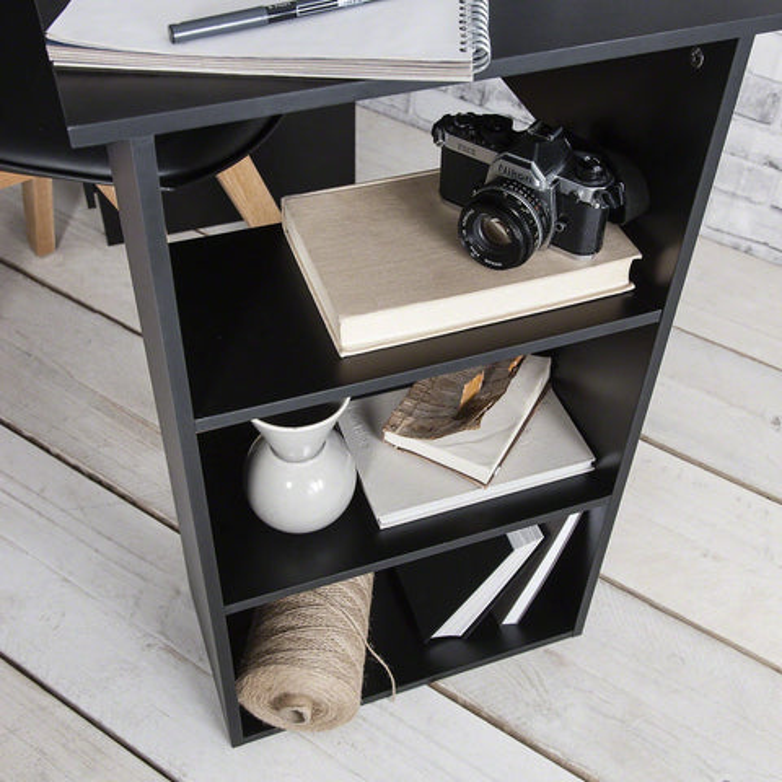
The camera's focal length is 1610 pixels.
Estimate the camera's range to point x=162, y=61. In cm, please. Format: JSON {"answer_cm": 96}
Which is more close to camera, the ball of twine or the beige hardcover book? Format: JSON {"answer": "beige hardcover book"}
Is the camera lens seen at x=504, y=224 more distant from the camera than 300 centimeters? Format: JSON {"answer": false}
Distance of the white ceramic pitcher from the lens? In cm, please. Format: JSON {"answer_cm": 125}
